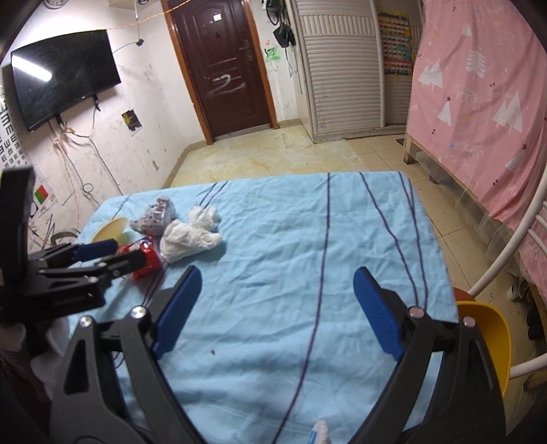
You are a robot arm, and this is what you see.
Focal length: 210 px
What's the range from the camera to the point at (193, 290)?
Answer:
9.1cm
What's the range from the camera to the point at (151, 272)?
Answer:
20.1cm
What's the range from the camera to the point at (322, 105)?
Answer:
167.7cm
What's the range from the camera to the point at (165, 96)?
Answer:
193.7cm
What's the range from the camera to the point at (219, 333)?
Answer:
14.4cm
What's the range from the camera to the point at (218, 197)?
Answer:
27.2cm
